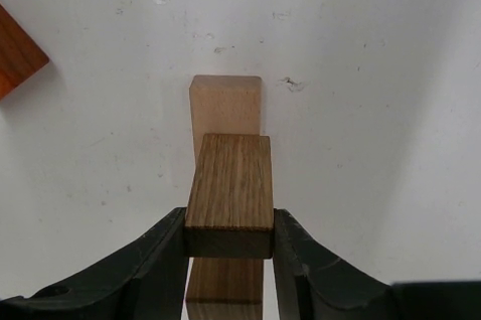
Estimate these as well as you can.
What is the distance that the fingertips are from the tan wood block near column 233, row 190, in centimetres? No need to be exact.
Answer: About 1 centimetre
